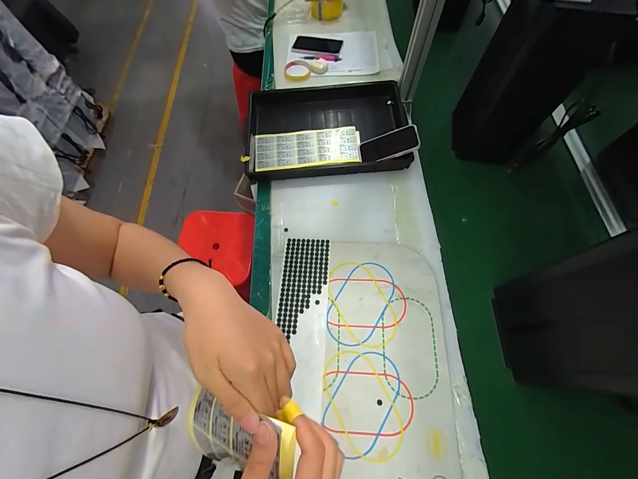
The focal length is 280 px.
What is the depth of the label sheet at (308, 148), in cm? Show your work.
Edges: (254, 154), (360, 143)
Real size: about 28.9 cm
Size in pixels = sqrt((360 - 254)^2 + (154 - 143)^2) = 107 px
Depth = focal length * real size / size in pixels = 280 * 28.9 / 107 = 75.6 cm
